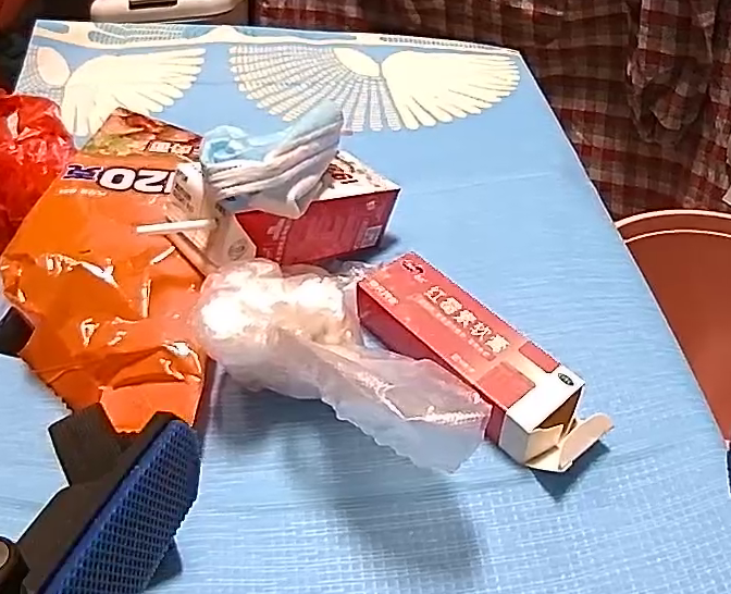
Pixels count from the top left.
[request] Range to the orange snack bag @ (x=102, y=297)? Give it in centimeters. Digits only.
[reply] 29.0
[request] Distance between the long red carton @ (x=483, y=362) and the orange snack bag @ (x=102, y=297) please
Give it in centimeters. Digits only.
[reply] 17.0
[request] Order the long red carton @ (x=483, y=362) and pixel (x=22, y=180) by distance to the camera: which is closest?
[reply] long red carton @ (x=483, y=362)
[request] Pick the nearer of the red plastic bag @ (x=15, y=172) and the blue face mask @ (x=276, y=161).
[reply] blue face mask
